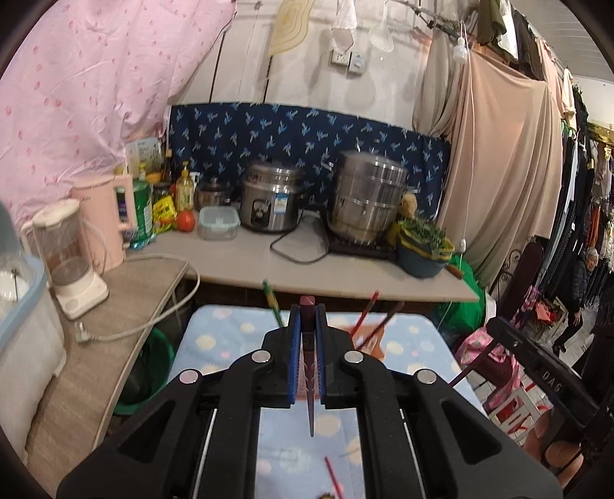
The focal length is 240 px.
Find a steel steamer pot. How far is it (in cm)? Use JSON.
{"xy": [367, 196], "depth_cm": 77.3}
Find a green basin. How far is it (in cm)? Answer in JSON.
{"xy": [154, 361], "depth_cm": 55.1}
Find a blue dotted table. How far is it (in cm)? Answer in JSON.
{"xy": [226, 338], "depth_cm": 48.8}
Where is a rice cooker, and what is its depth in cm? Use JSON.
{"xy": [271, 204], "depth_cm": 84.1}
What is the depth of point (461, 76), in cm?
76.7
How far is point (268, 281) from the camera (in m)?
0.648
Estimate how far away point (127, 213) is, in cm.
49.3
